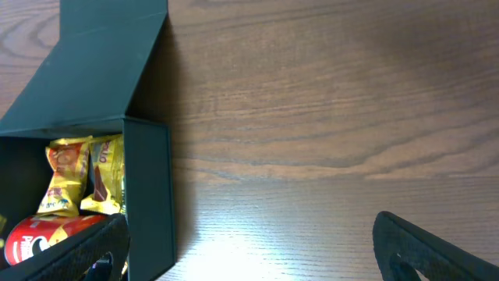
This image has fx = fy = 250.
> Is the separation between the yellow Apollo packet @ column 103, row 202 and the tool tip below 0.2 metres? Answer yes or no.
No.
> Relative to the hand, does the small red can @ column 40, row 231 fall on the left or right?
Pretty sure it's left.
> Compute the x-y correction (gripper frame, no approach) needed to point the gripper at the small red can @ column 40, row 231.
Aligning the claw with the small red can @ column 40, row 231 in gripper coordinates takes 9.8 inches to the left and 6.0 inches down.
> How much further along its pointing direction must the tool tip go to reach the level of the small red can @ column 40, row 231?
6.0 inches.
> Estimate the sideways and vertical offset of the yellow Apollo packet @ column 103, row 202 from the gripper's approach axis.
The gripper should go 7.1 inches to the left and 5.1 inches down.
